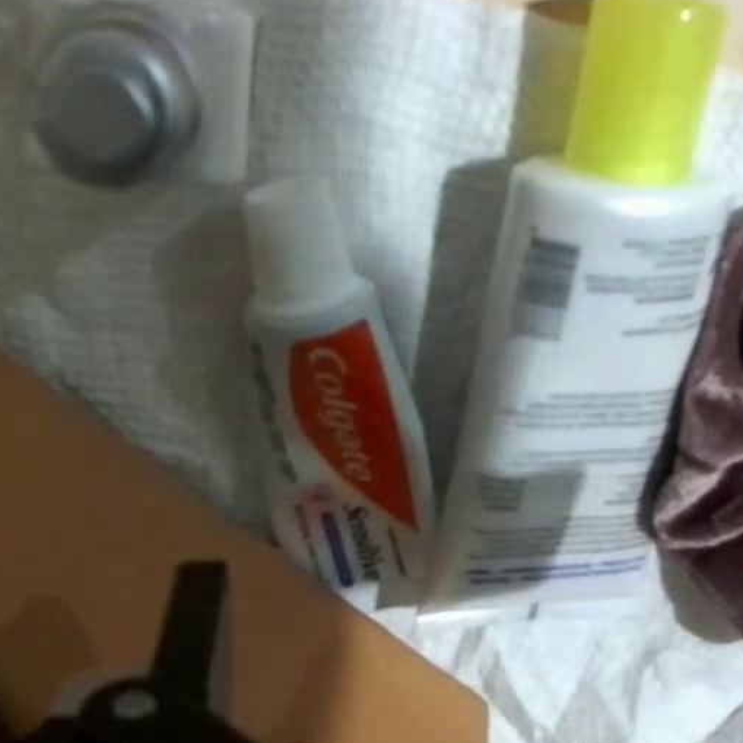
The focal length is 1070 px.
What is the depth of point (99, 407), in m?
0.217
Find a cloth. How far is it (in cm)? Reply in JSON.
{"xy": [651, 730], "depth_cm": 25.2}
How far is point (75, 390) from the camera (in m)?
0.216
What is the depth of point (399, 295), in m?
0.209
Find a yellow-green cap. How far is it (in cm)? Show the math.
Pixel: (651, 44)
Edge pixels: (580, 73), (705, 98)
Apparent span = sqrt((705 - 580)**2 + (98 - 73)**2) = 127 px
True span ~ 2.1 cm
Depth = focal length * true span / apparent span = 1070 * 2.1 / 127 = 17.7 cm
